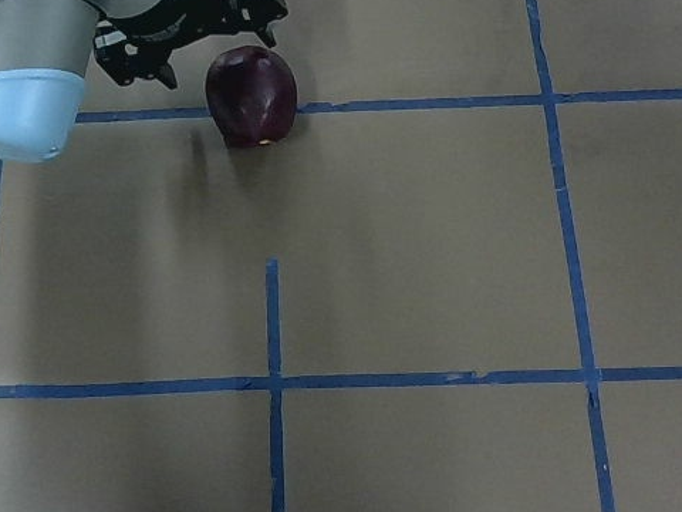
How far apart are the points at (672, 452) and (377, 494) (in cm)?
22.5
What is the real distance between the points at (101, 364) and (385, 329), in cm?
23.0
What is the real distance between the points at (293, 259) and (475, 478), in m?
0.219
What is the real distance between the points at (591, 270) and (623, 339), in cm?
5.8
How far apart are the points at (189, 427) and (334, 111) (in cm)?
29.6
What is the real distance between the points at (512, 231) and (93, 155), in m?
0.365
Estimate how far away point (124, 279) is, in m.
0.829
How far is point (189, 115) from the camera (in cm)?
88.5
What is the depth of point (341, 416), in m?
0.772
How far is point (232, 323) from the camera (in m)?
0.804
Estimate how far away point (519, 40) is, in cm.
90.0
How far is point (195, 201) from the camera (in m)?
0.855
